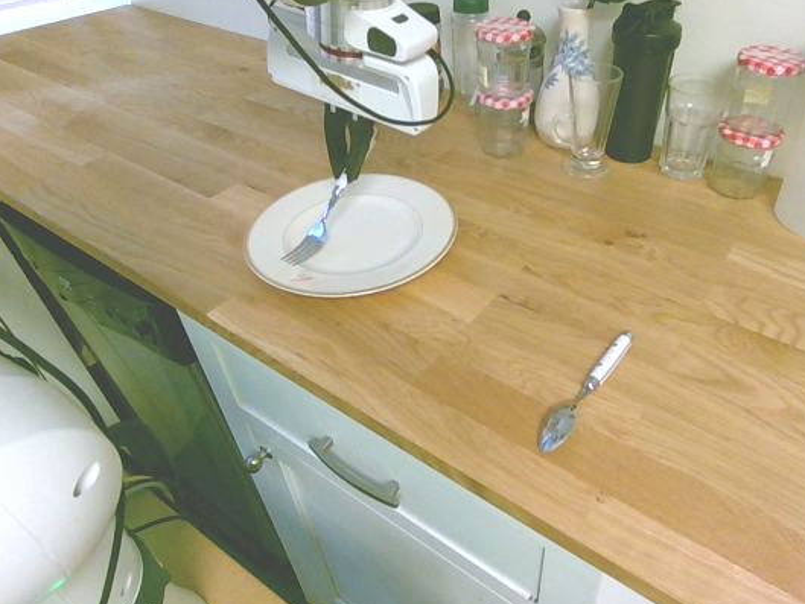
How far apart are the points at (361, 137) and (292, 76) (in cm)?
9.6
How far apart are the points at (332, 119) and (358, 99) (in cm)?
5.5
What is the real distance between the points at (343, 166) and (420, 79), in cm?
16.9
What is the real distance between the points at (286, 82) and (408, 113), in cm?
15.7
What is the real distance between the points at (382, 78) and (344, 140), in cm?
10.8
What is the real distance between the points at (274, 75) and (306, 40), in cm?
6.9
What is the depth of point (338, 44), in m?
0.578
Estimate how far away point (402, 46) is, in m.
0.559
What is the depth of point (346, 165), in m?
0.697
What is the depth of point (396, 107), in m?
0.614
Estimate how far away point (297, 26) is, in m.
0.617
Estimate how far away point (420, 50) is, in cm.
57.8
